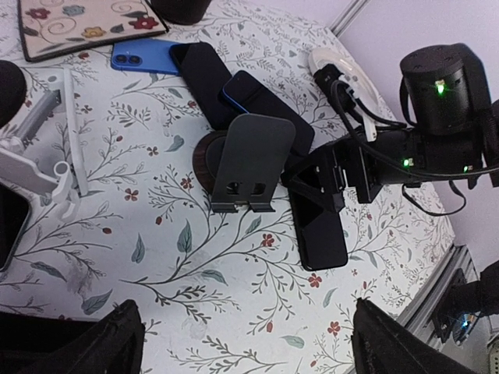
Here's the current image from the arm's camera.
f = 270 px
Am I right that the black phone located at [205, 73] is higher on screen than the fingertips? Yes
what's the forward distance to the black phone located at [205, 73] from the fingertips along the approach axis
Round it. 30 cm
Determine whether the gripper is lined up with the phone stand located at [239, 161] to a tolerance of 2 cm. Yes
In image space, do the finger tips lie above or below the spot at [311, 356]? Above
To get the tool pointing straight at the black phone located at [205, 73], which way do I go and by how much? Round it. 6 cm to the left and 8 cm up
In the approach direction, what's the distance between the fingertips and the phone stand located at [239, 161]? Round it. 17 cm
